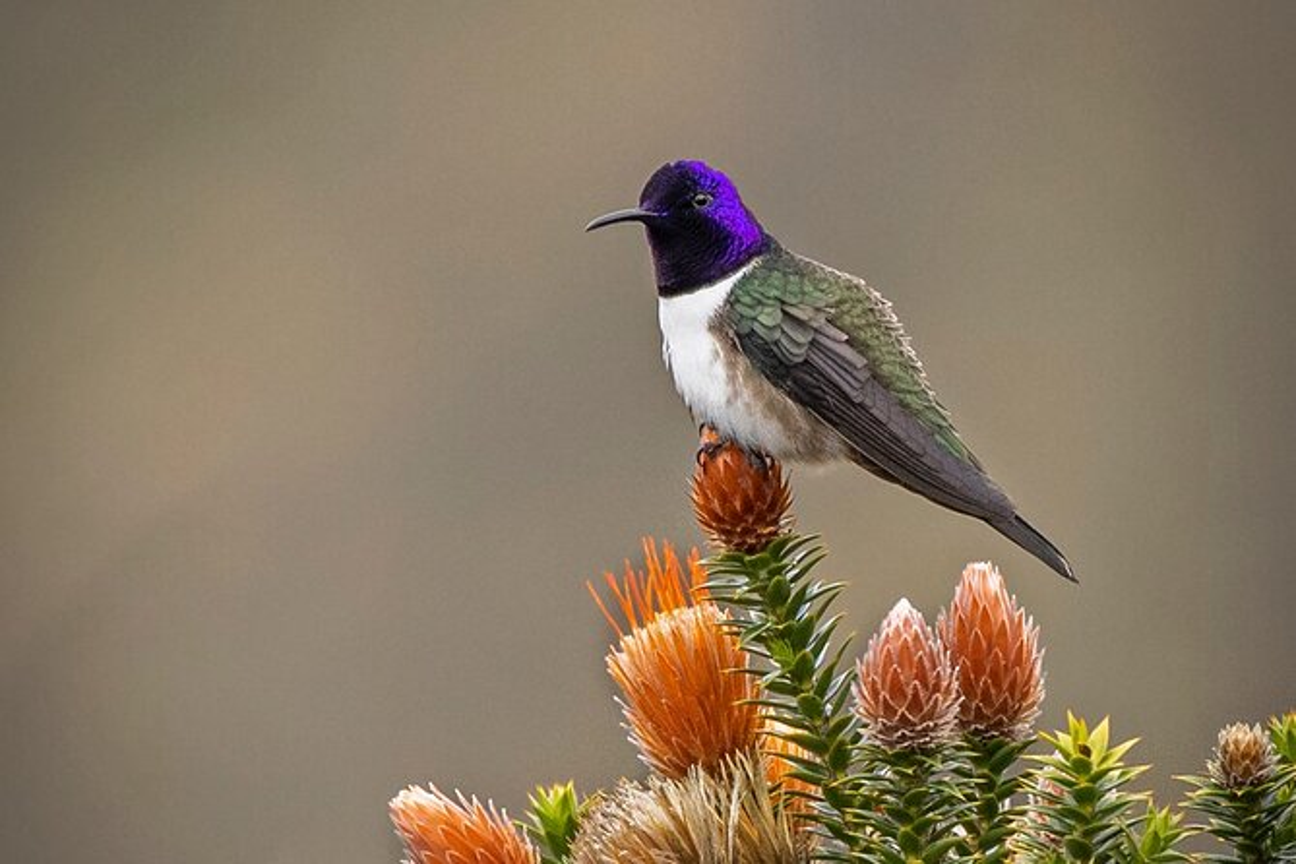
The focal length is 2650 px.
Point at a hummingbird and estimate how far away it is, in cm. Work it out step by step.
Pixel: (799, 355)
Edge pixels: (632, 208), (1074, 580)
Apparent size = √((1074 − 632)² + (580 − 208)²) = 578 px
Real size ≈ 11.8 cm
Depth = focal length × real size / apparent size = 2650 × 11.8 / 578 = 54.1 cm
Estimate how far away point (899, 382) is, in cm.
53.9
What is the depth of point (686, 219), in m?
0.555
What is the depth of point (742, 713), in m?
0.382
